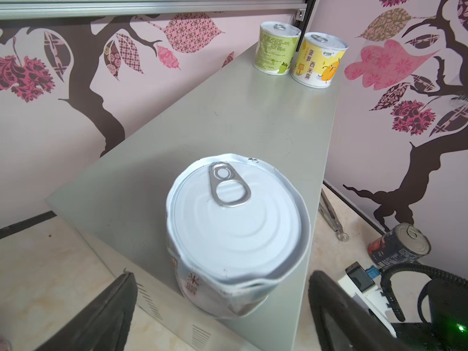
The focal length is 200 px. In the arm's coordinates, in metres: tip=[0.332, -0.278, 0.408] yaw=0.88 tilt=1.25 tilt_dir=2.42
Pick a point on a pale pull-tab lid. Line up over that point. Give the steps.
Pale pull-tab lid: at (222, 172)
Where the gripper would land: (218, 285)
Error right in the picture ~ 0.001 m
Error up in the picture ~ 0.052 m
Picture right, in the arm's axes = (cos(yaw), sin(yaw)) = (cos(0.88), sin(0.88)) = (0.637, 0.771)
Picture up, in the arm's axes = (-sin(yaw), cos(yaw)) = (-0.771, 0.637)
Move = error right * picture right + error up * picture up = 0.001 * (0.637, 0.771) + 0.052 * (-0.771, 0.637) = (-0.039, 0.034) m
New position = tip + move = (0.332, -0.278) + (-0.039, 0.034) = (0.293, -0.244) m
Length of the move = sqrt((-0.039)**2 + 0.034**2) = 0.052 m
Lined up already (within 0.02 m)? 0.052 >= 0.02, so no
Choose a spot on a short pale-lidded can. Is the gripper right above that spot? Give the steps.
Short pale-lidded can: at (239, 222)
Where the gripper would land: (218, 285)
Error right in the picture ~ 0.009 m
Error up in the picture ~ 0.023 m
Picture right, in the arm's axes = (cos(yaw), sin(yaw)) = (cos(0.88), sin(0.88)) = (0.637, 0.771)
Picture up, in the arm's axes = (-sin(yaw), cos(yaw)) = (-0.771, 0.637)
Move = error right * picture right + error up * picture up = 0.009 * (0.637, 0.771) + 0.023 * (-0.771, 0.637) = (-0.012, 0.022) m
New position = tip + move = (0.332, -0.278) + (-0.012, 0.022) = (0.320, -0.256) m
Length of the move = sqrt((-0.012)**2 + 0.022**2) = 0.025 m
Lined up (within 0.02 m)? 0.025 >= 0.02, so no
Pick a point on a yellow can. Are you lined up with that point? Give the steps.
Yellow can: at (323, 49)
Where the gripper would land: (218, 285)
Error right in the picture ~ 0.168 m
Error up in the picture ~ 0.321 m
Picture right, in the arm's axes = (cos(yaw), sin(yaw)) = (cos(0.88), sin(0.88)) = (0.637, 0.771)
Picture up, in the arm's axes = (-sin(yaw), cos(yaw)) = (-0.771, 0.637)
Move = error right * picture right + error up * picture up = 0.168 * (0.637, 0.771) + 0.321 * (-0.771, 0.637) = (-0.140, 0.334) m
New position = tip + move = (0.332, -0.278) + (-0.140, 0.334) = (0.192, 0.056) m
Length of the move = sqrt((-0.140)**2 + 0.334**2) = 0.362 m
Lined up (within 0.02 m)? 0.362 >= 0.02, so no
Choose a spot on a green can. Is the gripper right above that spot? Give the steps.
Green can: at (279, 35)
Where the gripper would land: (218, 285)
Error right in the picture ~ 0.103 m
Error up in the picture ~ 0.355 m
Picture right, in the arm's axes = (cos(yaw), sin(yaw)) = (cos(0.88), sin(0.88)) = (0.637, 0.771)
Picture up, in the arm's axes = (-sin(yaw), cos(yaw)) = (-0.771, 0.637)
Move = error right * picture right + error up * picture up = 0.103 * (0.637, 0.771) + 0.355 * (-0.771, 0.637) = (-0.208, 0.306) m
New position = tip + move = (0.332, -0.278) + (-0.208, 0.306) = (0.124, 0.028) m
Length of the move = sqrt((-0.208)**2 + 0.306**2) = 0.370 m
Lined up (within 0.02 m)? 0.370 >= 0.02, so no
